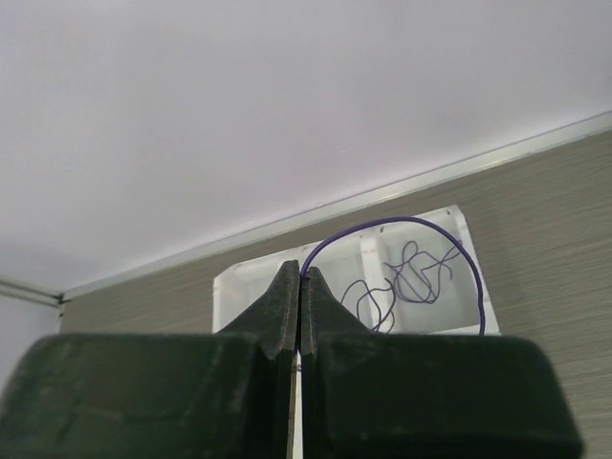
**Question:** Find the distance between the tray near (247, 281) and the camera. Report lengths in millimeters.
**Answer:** ~601 mm

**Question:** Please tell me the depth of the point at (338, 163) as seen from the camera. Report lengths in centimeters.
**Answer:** ~54.4 cm

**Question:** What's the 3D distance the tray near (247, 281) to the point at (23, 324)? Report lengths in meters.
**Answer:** ~0.549 m

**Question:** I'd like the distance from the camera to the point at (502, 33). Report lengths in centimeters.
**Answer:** ~38.1 cm

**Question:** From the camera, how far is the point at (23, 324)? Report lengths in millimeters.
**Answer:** ~783 mm

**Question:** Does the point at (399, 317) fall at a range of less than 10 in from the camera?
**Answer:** no

